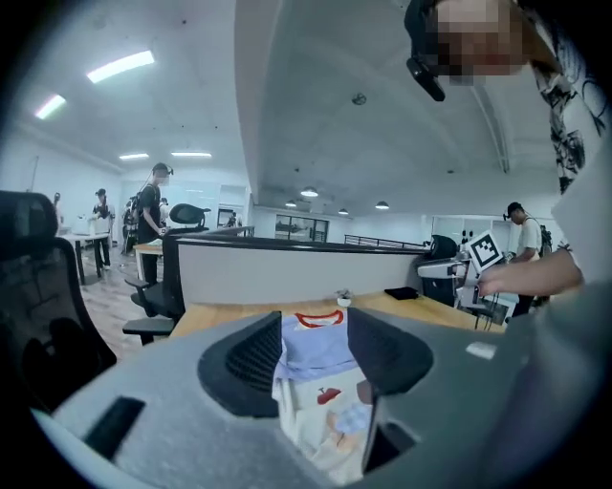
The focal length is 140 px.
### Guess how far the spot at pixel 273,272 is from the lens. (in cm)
56.8 centimetres

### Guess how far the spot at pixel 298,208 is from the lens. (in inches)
254.6 inches

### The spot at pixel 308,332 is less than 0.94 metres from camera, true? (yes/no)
yes

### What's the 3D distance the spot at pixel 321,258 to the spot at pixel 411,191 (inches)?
228.7 inches

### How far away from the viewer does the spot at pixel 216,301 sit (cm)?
49.7 centimetres

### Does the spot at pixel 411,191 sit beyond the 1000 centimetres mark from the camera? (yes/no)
no

